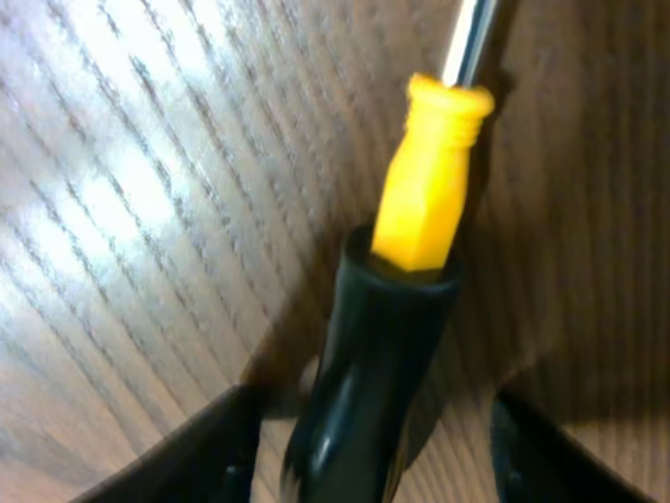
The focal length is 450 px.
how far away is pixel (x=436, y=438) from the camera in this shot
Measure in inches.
3.8 inches
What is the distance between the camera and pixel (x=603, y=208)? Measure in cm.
6.6 centimetres
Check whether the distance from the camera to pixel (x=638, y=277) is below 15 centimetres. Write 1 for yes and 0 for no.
1
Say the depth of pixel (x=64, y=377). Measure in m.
0.101 metres
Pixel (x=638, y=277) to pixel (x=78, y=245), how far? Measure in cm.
9.5 centimetres
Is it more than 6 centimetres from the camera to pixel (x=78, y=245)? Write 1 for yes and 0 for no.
1
